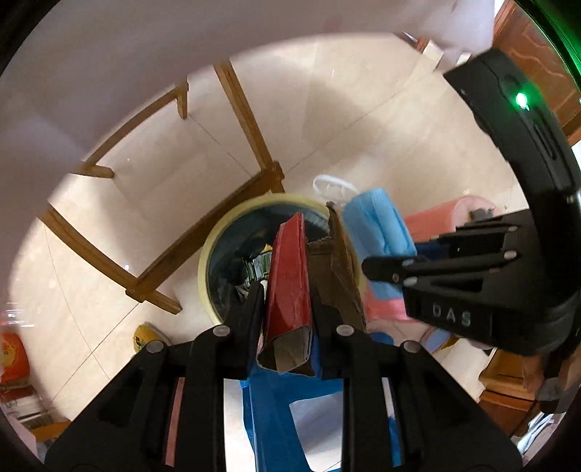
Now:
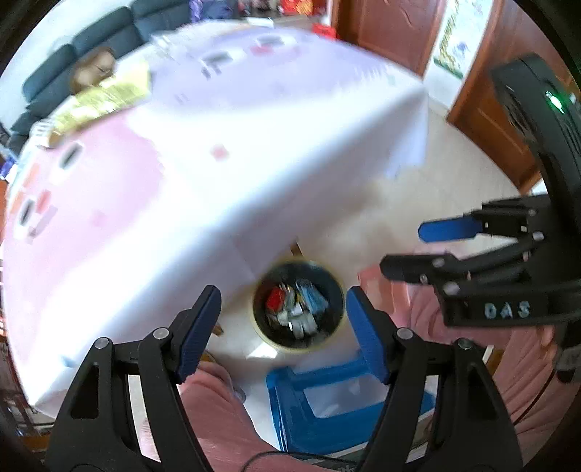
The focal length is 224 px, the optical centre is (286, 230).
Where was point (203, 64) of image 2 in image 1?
out of view
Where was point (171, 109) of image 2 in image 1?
out of view
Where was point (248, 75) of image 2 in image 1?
out of view
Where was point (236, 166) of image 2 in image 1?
out of view
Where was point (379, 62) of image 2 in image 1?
out of view
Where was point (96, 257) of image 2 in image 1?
out of view
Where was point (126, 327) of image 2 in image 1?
out of view
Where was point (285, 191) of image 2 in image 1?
out of view
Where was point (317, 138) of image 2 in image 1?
out of view
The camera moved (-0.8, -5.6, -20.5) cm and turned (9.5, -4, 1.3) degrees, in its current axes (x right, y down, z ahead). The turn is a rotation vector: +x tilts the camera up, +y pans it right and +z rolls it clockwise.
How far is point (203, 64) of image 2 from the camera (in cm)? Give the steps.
In image 1: out of view, so can't triangulate
Depth by eye: about 23.7 cm
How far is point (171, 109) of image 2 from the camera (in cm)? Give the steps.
In image 1: out of view, so can't triangulate
Depth by eye: about 18.6 cm
